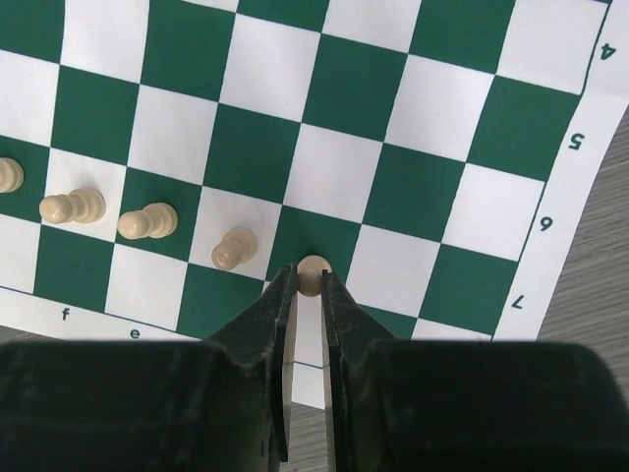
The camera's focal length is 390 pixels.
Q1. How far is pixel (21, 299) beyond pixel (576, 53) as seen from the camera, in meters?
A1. 0.032 m

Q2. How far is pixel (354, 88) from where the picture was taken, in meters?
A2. 0.163 m

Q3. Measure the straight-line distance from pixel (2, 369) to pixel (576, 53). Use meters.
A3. 0.201 m

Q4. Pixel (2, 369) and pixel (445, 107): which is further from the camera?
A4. pixel (445, 107)

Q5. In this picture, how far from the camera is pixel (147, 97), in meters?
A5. 0.168 m

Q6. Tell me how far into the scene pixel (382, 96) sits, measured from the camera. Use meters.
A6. 0.163 m

